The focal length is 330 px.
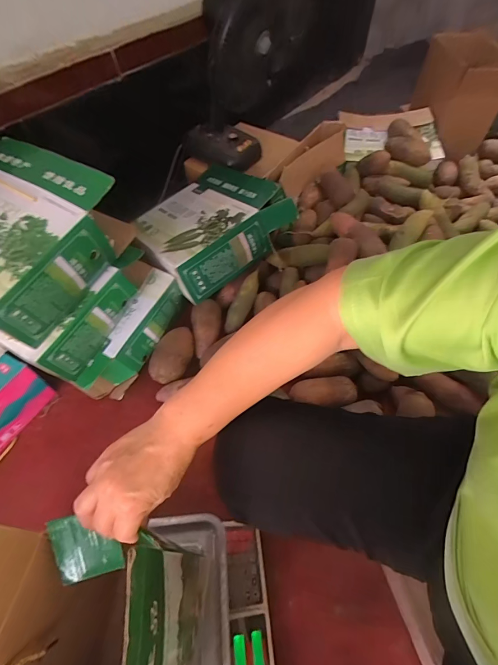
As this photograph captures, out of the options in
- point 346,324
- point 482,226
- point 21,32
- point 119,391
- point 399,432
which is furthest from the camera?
point 21,32

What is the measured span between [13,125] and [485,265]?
3.321ft

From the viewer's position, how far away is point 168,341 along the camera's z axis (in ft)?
2.783

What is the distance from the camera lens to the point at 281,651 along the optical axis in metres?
0.550

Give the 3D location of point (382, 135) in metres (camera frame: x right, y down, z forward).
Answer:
(0.527, -0.778, 1.302)

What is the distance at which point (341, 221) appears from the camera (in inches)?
34.64

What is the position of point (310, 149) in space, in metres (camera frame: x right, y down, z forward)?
(0.201, -0.594, 1.067)

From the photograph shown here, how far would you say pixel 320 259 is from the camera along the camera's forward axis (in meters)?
0.873

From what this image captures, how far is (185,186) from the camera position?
42.43 inches

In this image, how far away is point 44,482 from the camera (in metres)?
0.751

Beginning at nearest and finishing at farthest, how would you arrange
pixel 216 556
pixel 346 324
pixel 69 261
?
1. pixel 346 324
2. pixel 216 556
3. pixel 69 261

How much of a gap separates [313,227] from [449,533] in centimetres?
83.7

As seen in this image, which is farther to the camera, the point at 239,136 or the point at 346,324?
the point at 239,136

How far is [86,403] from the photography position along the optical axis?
828mm

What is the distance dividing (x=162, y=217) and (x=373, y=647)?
109.5 cm

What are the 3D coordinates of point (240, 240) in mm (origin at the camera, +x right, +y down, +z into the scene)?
(-21, -242, 868)

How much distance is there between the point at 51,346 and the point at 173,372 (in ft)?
0.862

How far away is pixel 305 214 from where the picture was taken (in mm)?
936

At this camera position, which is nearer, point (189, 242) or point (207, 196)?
point (189, 242)

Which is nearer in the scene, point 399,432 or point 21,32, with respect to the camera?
point 399,432

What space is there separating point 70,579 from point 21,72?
101.3cm

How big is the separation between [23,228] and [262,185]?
0.572 meters

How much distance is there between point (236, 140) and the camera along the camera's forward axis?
43.10 inches
